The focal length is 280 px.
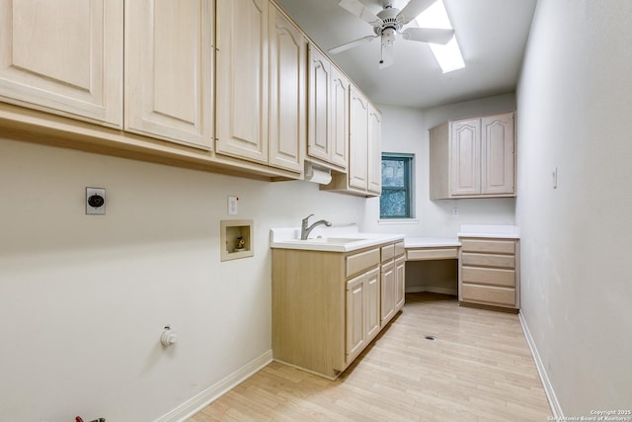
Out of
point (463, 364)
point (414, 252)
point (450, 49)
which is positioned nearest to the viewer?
point (463, 364)

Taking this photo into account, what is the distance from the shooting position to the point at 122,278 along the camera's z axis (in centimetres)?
136

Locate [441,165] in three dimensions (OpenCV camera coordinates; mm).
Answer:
(1852, -668, 4156)

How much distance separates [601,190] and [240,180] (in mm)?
1874

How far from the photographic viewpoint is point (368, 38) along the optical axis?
7.30ft

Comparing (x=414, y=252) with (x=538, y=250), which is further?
(x=414, y=252)

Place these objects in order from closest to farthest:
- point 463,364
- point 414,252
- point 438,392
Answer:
point 438,392 < point 463,364 < point 414,252

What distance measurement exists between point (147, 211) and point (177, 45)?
0.81 metres

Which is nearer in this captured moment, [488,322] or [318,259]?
[318,259]

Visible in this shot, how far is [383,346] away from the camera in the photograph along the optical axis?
252 cm

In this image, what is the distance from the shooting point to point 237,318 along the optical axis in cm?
198

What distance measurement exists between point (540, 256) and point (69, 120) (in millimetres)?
2875

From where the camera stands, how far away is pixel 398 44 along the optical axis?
2801 mm

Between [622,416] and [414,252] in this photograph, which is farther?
[414,252]

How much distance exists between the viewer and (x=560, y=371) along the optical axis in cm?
155

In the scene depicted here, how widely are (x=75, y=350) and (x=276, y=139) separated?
4.73 feet

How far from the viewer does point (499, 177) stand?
3682 millimetres

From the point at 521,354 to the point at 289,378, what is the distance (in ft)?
6.34

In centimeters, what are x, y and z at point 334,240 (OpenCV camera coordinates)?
(18, 30, 286)

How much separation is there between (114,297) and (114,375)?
36 cm

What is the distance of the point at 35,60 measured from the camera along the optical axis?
854 millimetres

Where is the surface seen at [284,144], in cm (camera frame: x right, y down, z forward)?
(-21, -45, 191)

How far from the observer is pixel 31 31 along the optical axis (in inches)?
33.4
